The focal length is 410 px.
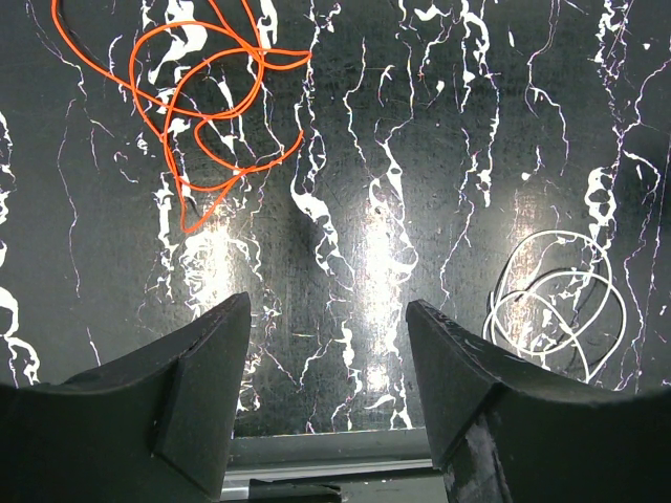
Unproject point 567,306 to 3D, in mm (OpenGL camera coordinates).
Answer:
(180, -40, -317)

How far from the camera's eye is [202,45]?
0.263 m

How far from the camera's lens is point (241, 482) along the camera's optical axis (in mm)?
319

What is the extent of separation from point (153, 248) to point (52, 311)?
83 mm

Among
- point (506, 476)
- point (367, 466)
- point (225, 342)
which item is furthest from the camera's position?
point (367, 466)

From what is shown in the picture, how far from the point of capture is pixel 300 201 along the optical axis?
0.285m

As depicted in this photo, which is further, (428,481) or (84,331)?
(428,481)

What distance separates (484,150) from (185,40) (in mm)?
216

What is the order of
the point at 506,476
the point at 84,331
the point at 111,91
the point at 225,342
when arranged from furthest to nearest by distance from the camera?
1. the point at 84,331
2. the point at 111,91
3. the point at 225,342
4. the point at 506,476

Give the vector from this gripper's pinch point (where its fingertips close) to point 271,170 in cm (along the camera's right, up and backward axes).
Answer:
(-4.3, 7.7, -13.0)

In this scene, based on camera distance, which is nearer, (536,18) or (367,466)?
(536,18)

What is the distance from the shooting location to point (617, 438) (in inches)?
1.88

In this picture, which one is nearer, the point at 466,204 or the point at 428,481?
the point at 466,204

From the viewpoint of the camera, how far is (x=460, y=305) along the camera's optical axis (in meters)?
0.308

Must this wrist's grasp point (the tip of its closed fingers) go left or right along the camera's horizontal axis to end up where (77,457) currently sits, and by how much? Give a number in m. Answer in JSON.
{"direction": "left", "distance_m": 0.032}

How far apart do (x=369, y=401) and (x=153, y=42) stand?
293 millimetres

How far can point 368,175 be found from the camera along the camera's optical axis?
11.28 inches

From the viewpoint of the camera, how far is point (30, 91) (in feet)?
0.845

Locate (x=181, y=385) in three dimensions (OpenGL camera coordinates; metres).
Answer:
(-0.030, -0.025, -0.079)

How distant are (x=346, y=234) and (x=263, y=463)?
0.630 ft

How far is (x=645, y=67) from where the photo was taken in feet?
0.963

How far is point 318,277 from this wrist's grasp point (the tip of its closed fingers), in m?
0.146

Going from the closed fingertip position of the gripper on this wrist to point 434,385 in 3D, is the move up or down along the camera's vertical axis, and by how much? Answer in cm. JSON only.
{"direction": "down", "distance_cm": 1.8}

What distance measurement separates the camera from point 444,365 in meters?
0.107

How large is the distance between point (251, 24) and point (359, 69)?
7.6 centimetres

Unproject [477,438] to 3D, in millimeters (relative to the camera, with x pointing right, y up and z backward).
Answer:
(29, -38, -83)

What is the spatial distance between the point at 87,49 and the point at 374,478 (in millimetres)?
369
